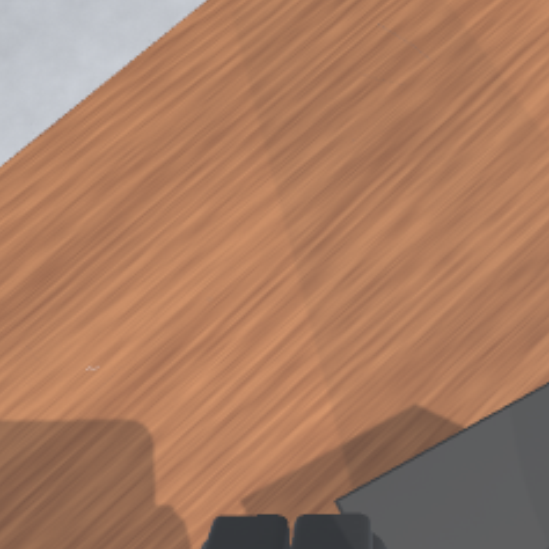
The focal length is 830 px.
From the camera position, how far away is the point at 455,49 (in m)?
0.308

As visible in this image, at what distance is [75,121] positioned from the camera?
324 mm

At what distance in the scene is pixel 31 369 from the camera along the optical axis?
0.284 metres

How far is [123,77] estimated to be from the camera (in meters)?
0.329

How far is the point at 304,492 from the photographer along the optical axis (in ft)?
0.816

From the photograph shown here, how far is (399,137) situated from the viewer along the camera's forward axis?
29.7 cm

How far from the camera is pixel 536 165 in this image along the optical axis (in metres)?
0.283

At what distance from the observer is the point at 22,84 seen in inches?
60.61

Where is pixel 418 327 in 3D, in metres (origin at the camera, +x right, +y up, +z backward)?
(0.046, -0.017, -0.265)

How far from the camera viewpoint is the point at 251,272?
0.285m
